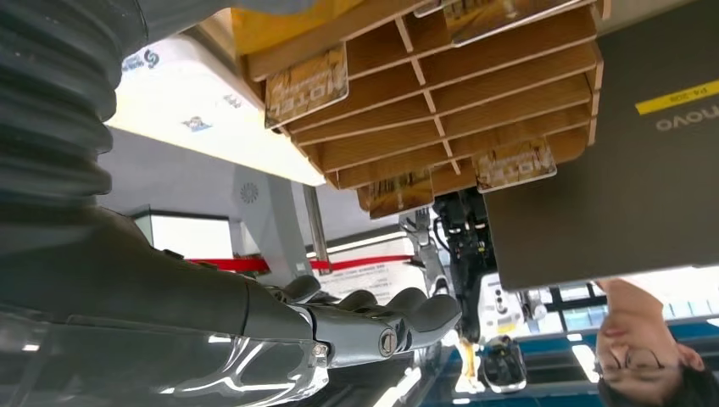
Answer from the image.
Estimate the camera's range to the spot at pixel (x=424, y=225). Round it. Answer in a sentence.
The distance from the camera to the spot at pixel (x=424, y=225) is 101 inches.
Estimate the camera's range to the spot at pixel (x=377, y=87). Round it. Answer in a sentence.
The distance from the camera to the spot at pixel (x=377, y=87) is 10 inches.
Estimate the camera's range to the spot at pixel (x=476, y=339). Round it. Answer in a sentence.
The distance from the camera to the spot at pixel (x=476, y=339) is 102 inches.
